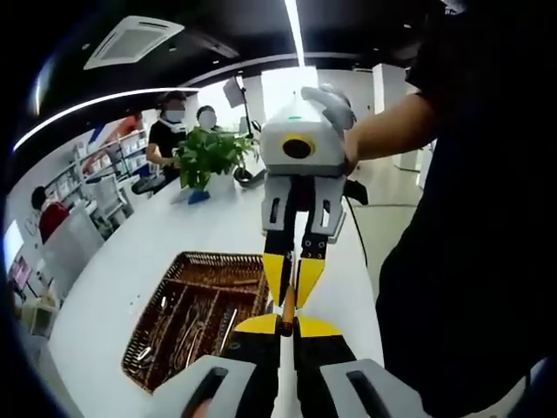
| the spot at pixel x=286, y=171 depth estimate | 17.6 centimetres. |
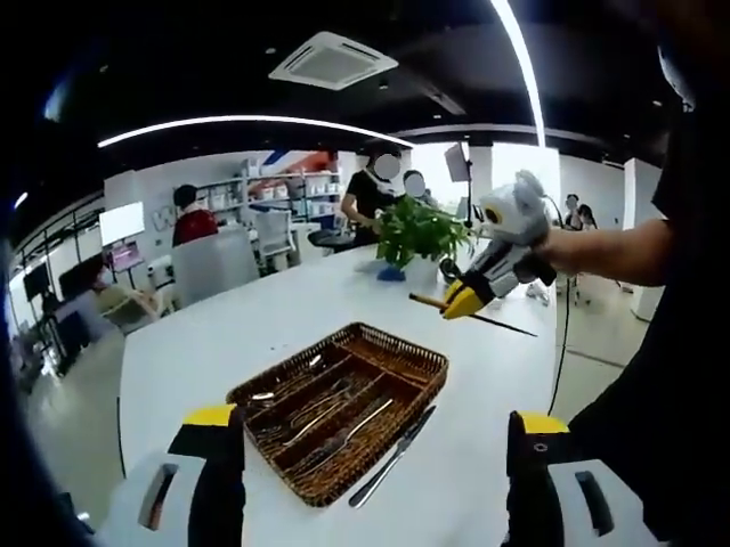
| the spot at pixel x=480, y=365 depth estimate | 47.9 centimetres. |
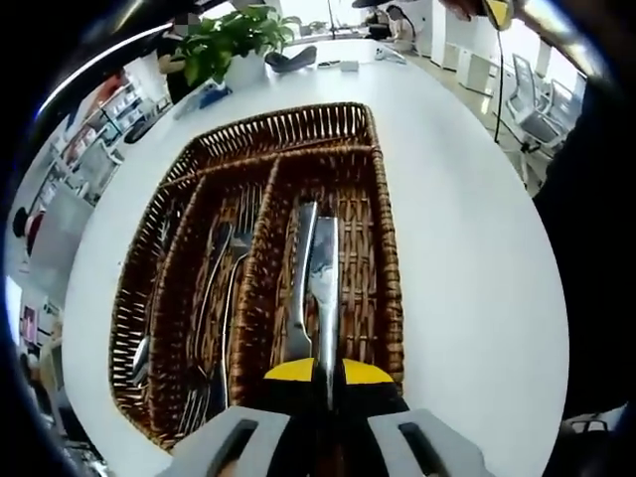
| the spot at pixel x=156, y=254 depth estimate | 18.4 centimetres. |
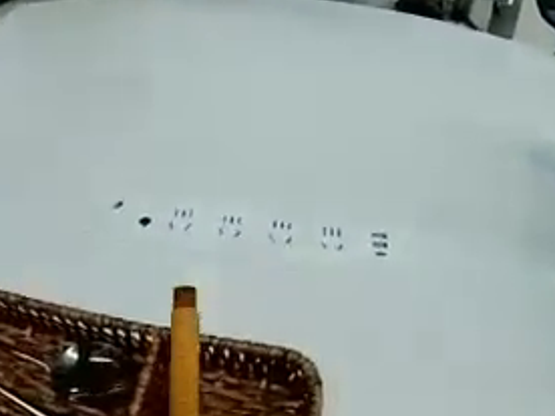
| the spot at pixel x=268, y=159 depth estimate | 41.9 centimetres. |
